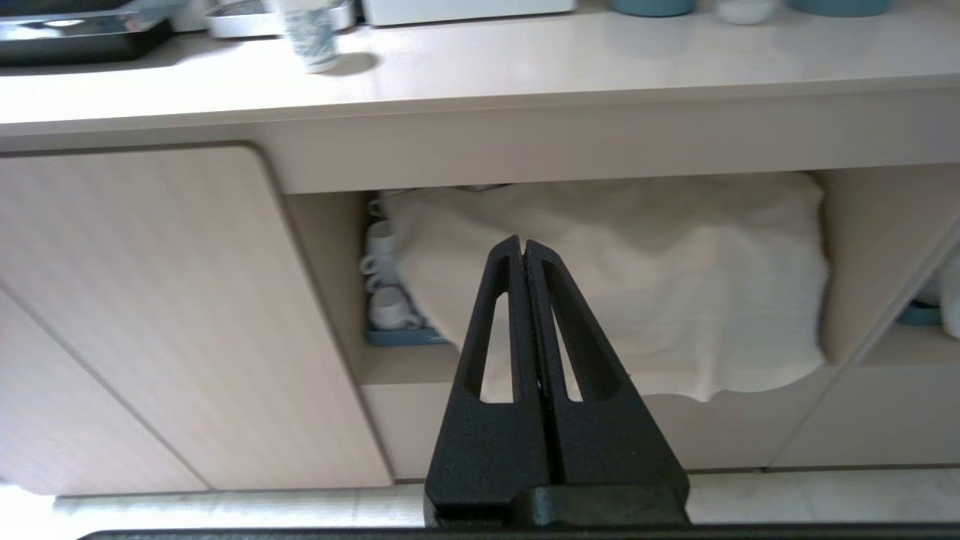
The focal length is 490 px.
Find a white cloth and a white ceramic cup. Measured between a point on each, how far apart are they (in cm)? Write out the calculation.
White cloth: pixel (691, 253), depth ≈ 75.0 cm
White ceramic cup: pixel (391, 313), depth ≈ 84.7 cm
Difference across the image ≈ 48.9 cm
Depth difference = 84.7 − 75.0 = 9.7 cm
Total distance = √(difference across the image² + depth difference²) = √(48.9² + 9.7²) = 49.9 cm
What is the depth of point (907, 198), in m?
0.649
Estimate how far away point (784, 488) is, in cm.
104.7
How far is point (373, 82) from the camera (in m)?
0.516
